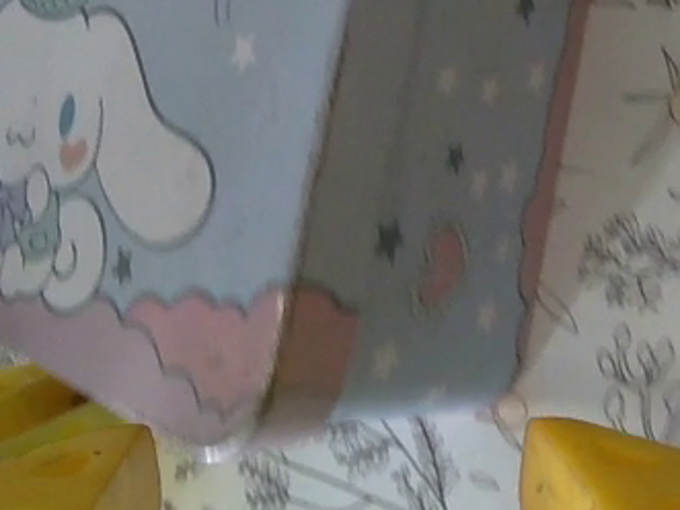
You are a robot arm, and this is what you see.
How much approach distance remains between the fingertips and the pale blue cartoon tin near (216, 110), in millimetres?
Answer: roughly 46 millimetres
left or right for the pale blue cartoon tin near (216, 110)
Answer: left
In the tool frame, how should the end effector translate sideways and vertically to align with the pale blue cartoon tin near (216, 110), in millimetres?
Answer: 18 millimetres left, then 26 millimetres up
